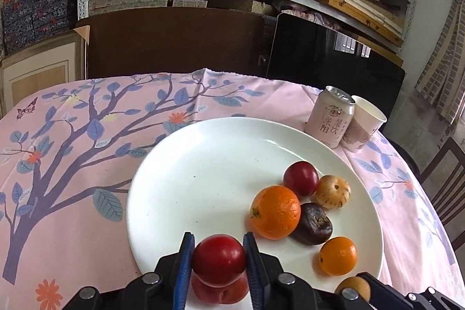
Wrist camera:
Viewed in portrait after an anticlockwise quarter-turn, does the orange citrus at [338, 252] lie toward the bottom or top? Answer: top
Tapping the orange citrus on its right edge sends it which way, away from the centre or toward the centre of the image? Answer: toward the centre
